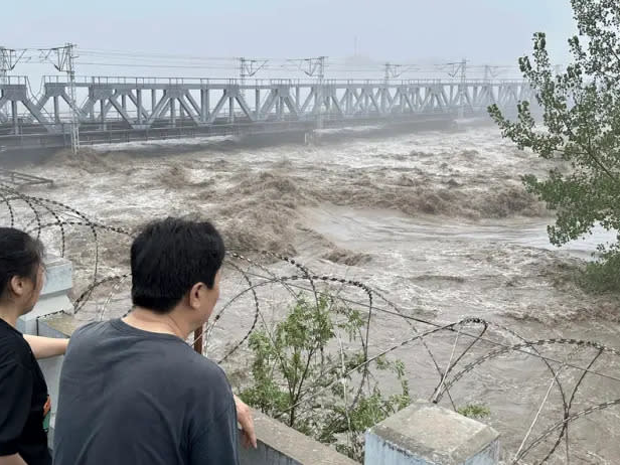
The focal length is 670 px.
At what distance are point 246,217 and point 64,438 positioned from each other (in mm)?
19774

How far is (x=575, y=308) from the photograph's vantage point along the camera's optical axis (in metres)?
14.8

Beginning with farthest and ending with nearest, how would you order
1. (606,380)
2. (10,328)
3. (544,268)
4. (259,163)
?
(259,163), (544,268), (606,380), (10,328)

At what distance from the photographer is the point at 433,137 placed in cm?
5952

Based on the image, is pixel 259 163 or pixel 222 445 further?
pixel 259 163

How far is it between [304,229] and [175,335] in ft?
63.6

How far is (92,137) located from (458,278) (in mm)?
25107

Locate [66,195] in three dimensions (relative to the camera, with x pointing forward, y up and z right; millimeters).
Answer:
(26569, 1451, -9595)

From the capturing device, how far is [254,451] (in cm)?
327

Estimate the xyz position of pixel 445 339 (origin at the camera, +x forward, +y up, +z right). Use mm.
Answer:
(13177, -2089, 2638)

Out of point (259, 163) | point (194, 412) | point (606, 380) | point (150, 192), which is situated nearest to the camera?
point (194, 412)

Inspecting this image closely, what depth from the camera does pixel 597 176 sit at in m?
13.8

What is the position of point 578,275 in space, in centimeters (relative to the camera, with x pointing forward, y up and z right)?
(1653, -104, 655)

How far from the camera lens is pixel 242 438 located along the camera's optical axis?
3.11 meters

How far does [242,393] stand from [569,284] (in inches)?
514

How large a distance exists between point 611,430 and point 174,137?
34.0m

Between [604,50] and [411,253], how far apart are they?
787 cm

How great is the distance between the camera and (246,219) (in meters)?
21.6

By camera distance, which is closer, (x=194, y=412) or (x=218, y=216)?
(x=194, y=412)

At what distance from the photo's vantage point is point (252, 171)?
33167 millimetres

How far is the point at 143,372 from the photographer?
2.04m

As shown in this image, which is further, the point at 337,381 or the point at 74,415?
the point at 337,381

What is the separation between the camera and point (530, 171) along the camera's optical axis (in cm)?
3806
